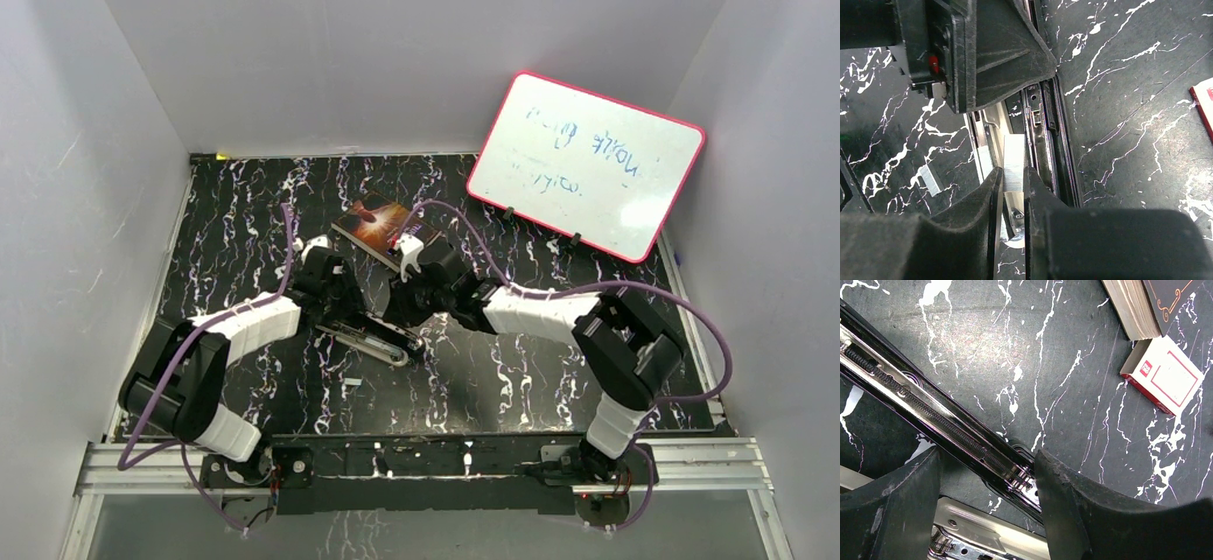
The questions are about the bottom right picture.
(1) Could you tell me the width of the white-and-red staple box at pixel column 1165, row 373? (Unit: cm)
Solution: 4.2 cm
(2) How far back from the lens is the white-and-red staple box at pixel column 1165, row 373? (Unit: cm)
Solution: 18.6 cm
